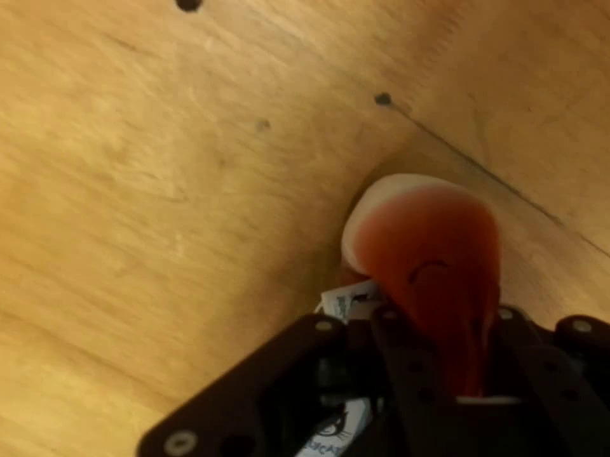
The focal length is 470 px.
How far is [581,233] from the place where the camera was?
199 millimetres

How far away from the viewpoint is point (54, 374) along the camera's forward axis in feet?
0.621

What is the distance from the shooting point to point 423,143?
0.185 metres

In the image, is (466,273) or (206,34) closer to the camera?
(466,273)

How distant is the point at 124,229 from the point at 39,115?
4.9 cm

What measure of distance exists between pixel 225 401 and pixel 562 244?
0.170 meters

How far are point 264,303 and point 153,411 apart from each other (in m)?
0.064

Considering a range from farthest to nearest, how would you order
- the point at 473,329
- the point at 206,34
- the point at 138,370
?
the point at 138,370, the point at 206,34, the point at 473,329

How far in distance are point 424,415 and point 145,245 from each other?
13.4 cm

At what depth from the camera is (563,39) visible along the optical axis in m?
0.182

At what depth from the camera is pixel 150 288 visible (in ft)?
0.612

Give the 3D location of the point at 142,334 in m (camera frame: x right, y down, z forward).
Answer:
(-0.064, 0.042, 0.190)

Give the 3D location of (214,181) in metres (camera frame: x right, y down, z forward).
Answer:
(-0.034, -0.018, 0.181)

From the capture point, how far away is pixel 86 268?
18.3 cm

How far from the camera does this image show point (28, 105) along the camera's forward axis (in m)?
0.171

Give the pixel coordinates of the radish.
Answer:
(437, 229)

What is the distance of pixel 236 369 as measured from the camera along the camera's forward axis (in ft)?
0.341
